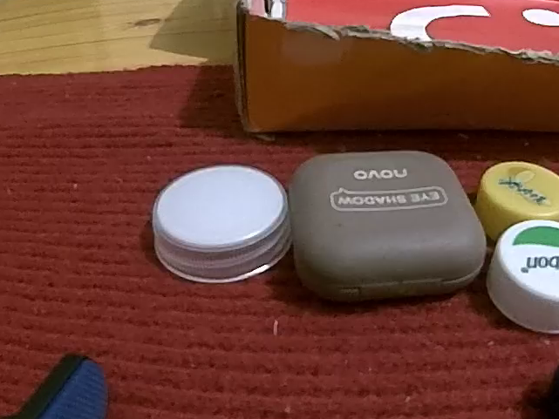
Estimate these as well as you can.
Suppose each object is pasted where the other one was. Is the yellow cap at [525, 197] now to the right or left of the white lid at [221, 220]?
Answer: left
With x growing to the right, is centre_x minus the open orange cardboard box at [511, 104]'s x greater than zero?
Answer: no
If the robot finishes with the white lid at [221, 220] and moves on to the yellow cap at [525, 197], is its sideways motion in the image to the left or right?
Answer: right
